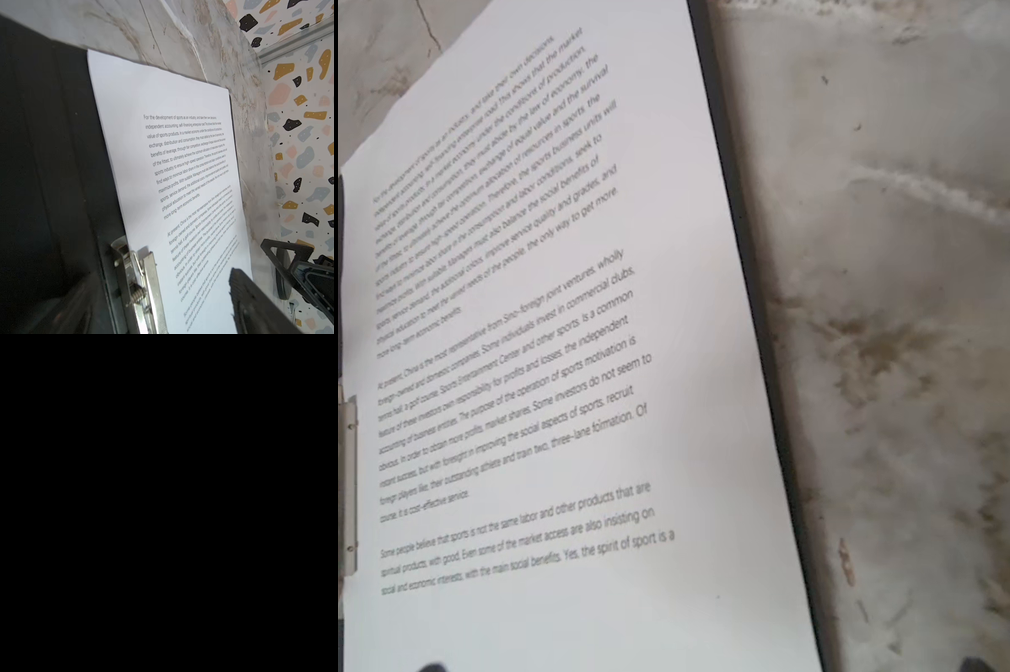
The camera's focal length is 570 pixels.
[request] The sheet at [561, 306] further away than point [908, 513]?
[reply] yes
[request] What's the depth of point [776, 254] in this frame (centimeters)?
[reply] Looks like 14.3 centimetres.
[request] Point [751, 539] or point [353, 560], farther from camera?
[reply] Point [353, 560] sits farther back.
